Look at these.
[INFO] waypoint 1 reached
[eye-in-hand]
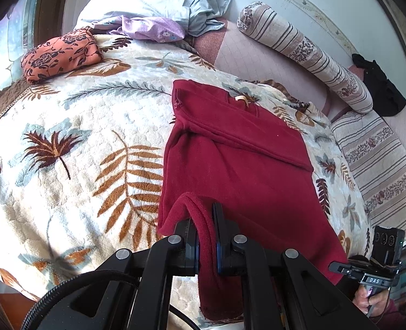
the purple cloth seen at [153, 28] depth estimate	38.4 cm
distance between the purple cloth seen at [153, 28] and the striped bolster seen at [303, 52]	53.7 cm
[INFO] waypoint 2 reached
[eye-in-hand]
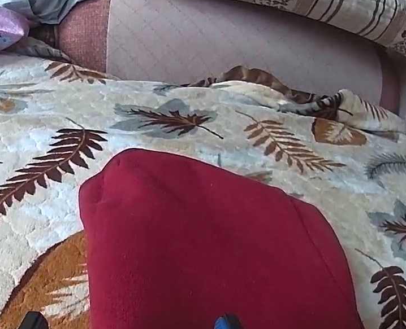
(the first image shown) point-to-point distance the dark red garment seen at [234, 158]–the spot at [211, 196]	9.7 cm
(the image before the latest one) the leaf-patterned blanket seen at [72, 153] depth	18.2 cm
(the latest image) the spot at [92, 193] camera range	23.7 cm
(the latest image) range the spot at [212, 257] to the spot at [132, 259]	4.9 cm
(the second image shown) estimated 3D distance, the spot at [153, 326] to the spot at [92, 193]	11.6 cm
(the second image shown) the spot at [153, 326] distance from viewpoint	15.2 cm
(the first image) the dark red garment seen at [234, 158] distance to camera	29.4 cm
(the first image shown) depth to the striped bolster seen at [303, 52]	44.3 cm
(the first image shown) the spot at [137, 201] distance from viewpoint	18.5 cm
